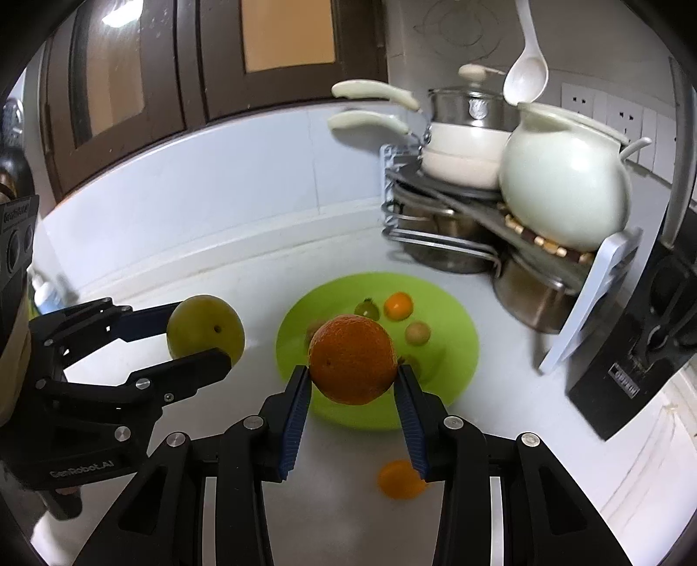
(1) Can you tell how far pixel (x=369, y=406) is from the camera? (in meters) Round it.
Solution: 0.23
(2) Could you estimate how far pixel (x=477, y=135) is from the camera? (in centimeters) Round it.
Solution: 27
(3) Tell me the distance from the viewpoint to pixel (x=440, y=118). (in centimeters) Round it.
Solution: 30
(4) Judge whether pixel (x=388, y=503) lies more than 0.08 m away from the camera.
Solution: Yes
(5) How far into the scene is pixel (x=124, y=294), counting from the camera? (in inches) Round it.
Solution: 16
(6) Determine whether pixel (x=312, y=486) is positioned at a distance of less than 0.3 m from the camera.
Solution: Yes
